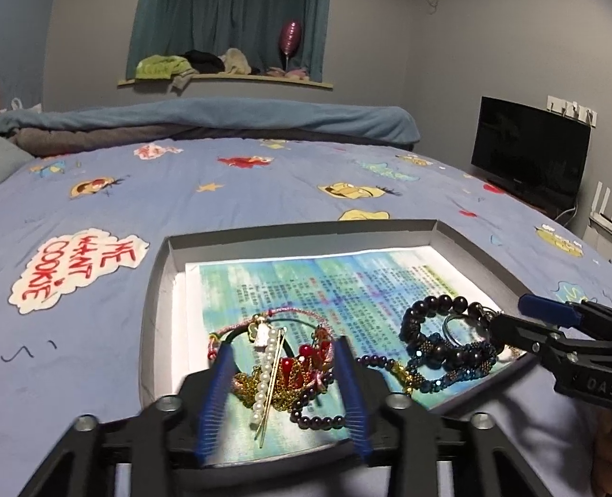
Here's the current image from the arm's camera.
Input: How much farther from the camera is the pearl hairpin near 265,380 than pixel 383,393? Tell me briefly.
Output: Around 5.6 centimetres, I think.
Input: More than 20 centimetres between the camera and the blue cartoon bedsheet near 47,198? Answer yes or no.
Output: Yes.
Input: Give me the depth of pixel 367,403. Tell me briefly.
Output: Depth: 7.6 centimetres.
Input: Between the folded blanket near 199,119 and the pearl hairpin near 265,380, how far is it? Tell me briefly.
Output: 100.8 centimetres
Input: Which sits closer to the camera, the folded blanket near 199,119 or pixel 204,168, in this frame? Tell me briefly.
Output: Looks like pixel 204,168.
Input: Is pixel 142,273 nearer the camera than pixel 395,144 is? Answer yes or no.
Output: Yes.
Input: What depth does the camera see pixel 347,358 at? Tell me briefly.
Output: 10.0 centimetres, roughly.
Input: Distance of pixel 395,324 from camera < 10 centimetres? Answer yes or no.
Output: No.
